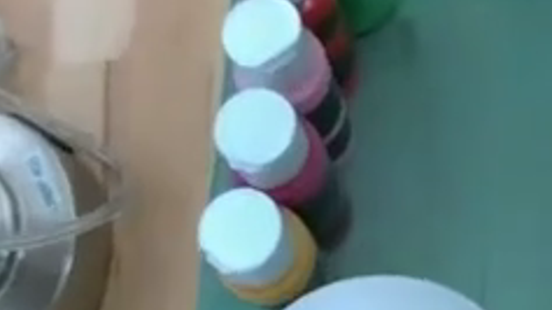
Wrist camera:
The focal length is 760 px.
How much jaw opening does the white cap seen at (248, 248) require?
about 1.0 inches
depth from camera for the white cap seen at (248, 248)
about 9.1 inches
